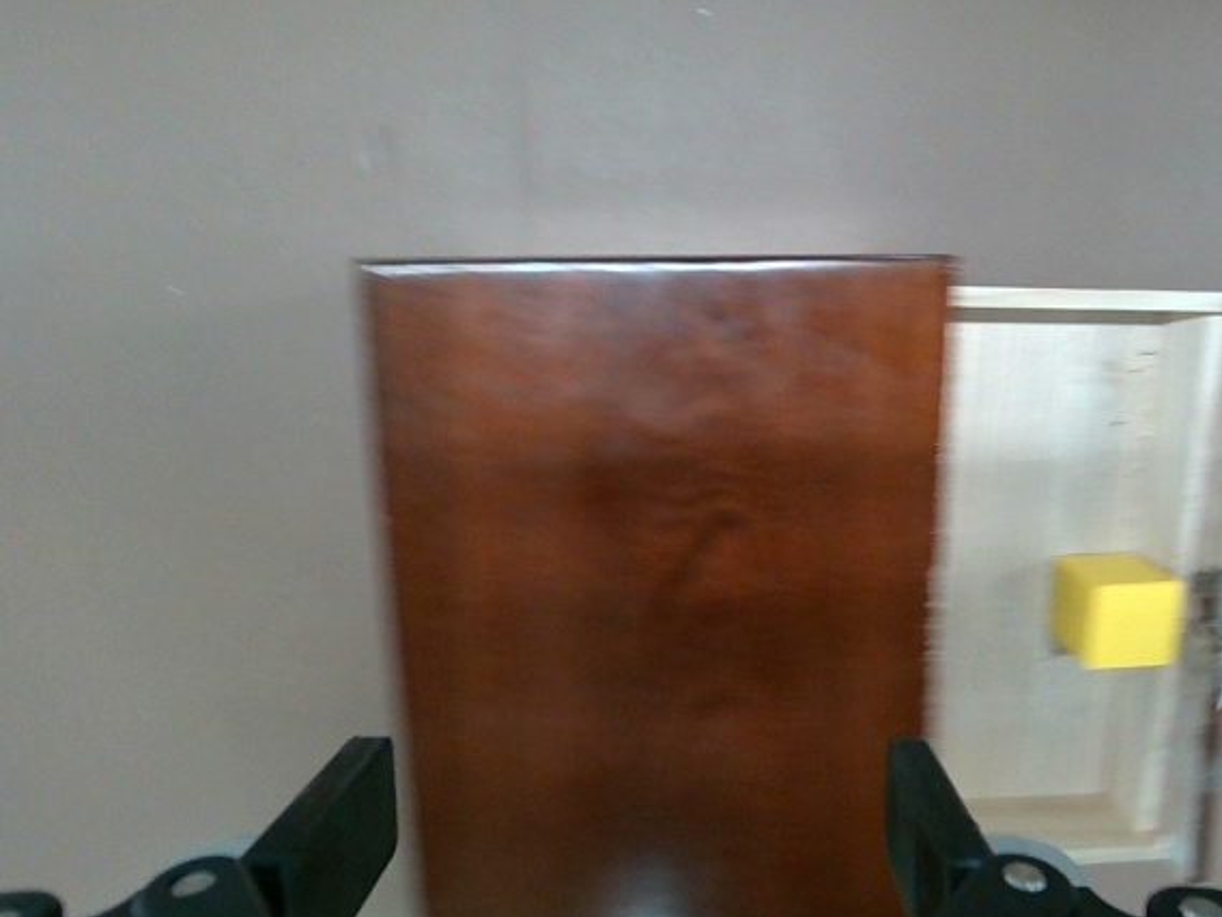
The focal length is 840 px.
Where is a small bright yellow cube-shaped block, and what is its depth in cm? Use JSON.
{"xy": [1115, 603], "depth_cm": 44.1}
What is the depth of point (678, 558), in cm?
38.2
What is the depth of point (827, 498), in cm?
37.8
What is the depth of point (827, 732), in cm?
40.2
